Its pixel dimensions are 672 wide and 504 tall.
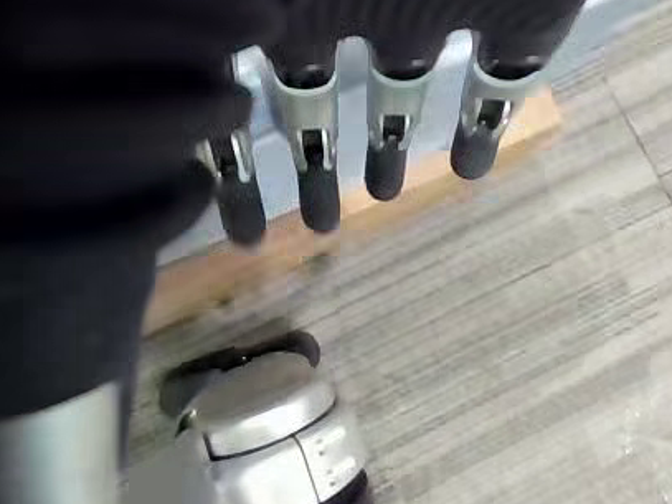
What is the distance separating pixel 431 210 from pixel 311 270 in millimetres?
161

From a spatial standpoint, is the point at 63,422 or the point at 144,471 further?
the point at 144,471

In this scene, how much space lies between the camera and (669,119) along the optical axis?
651mm

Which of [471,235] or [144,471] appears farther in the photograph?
[471,235]

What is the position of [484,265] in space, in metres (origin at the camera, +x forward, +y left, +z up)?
(0.622, -0.174, -0.016)

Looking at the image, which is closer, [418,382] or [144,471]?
[144,471]

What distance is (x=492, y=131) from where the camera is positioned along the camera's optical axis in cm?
15.6

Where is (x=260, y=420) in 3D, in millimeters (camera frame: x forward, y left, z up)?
(286, 42, -94)

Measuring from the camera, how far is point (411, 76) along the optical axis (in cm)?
11.8

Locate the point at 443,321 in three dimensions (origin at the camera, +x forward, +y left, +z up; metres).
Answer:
(0.611, -0.124, -0.082)

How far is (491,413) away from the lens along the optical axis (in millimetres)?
599

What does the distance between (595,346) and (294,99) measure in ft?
1.957

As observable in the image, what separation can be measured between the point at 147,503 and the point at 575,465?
518 millimetres

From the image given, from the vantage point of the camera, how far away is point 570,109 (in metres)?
0.647

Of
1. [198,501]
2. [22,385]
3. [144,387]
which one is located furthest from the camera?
[144,387]

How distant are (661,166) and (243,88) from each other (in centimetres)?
70.1

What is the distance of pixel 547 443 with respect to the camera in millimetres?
598

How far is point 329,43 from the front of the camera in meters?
0.101

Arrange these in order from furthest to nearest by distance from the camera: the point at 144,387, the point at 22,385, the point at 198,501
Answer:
1. the point at 144,387
2. the point at 198,501
3. the point at 22,385

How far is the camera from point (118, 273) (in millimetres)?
65

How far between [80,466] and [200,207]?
45 millimetres

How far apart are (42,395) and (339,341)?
54.3cm

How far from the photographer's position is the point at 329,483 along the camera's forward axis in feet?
0.952
